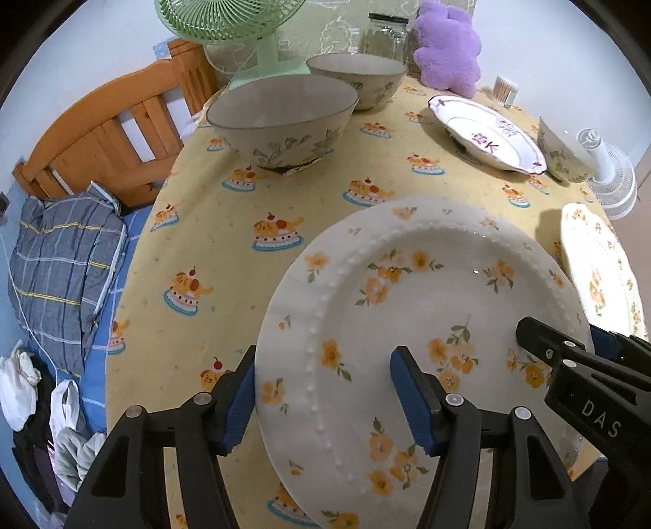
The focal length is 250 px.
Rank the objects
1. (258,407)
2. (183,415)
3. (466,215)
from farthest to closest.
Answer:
(466,215)
(258,407)
(183,415)

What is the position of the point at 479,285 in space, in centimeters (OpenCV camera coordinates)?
(9.7, 0.1, 14.0)

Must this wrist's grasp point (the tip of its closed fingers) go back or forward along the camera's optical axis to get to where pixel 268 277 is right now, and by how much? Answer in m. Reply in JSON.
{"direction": "forward", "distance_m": 0.037}

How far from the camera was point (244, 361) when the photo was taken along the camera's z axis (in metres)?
0.099

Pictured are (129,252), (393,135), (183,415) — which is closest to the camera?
(183,415)

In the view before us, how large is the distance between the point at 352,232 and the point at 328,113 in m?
0.142

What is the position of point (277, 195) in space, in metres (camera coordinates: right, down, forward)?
(-0.043, -0.075, 0.200)

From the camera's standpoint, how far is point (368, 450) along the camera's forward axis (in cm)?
9.7

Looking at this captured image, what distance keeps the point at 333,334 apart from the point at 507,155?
334 mm

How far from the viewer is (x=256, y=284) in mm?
166

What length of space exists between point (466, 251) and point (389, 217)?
0.179 ft

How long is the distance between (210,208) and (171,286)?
0.252 ft

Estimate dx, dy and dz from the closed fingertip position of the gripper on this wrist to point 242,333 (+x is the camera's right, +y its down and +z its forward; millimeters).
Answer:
(-55, -3, 21)

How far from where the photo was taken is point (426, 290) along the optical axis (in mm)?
141

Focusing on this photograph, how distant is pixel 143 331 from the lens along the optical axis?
0.148 metres

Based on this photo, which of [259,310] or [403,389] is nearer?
[403,389]

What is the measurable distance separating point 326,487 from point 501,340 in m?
0.130

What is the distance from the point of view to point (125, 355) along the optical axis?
139 millimetres

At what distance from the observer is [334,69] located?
245 millimetres

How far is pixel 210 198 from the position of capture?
200mm

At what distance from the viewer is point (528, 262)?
0.124 meters

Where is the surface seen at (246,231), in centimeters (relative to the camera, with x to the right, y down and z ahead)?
(-6.3, -4.1, 18.4)

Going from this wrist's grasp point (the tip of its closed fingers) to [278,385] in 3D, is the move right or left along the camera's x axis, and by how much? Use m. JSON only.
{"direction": "left", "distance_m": 0.020}

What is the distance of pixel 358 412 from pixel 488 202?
0.741 ft

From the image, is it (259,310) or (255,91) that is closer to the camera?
(259,310)

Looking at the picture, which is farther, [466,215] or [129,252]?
[129,252]

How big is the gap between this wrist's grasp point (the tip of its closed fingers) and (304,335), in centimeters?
2.8
